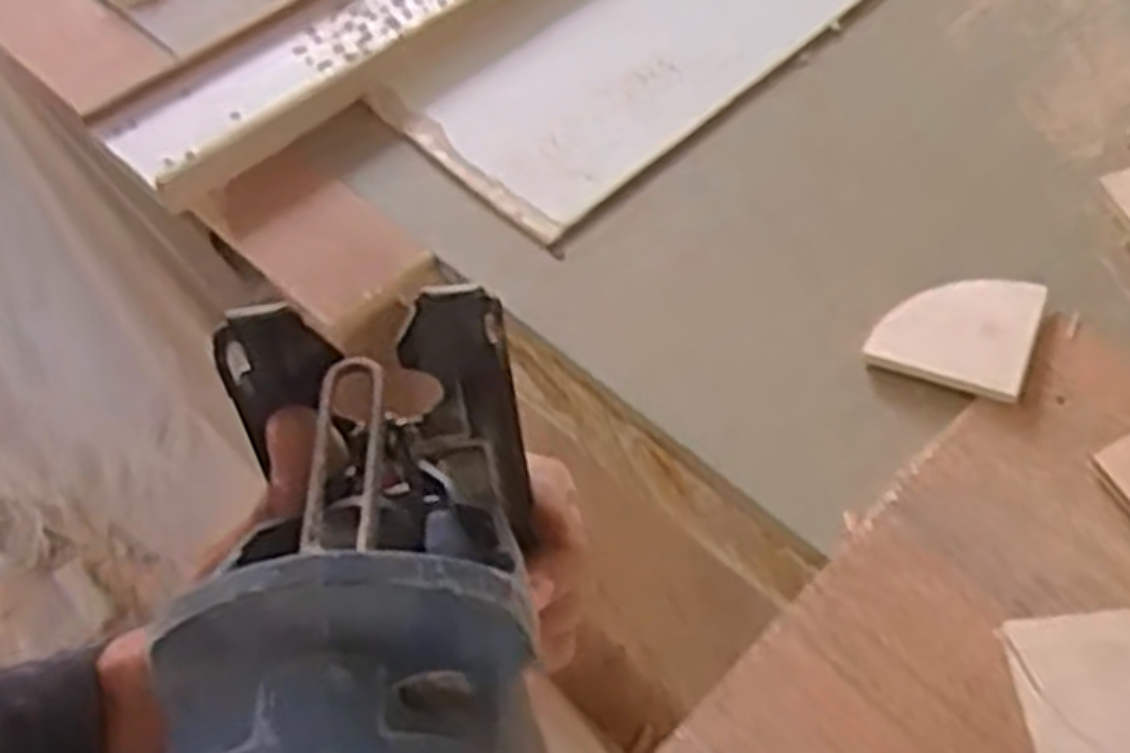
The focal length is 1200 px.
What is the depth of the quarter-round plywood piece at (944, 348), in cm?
78.8
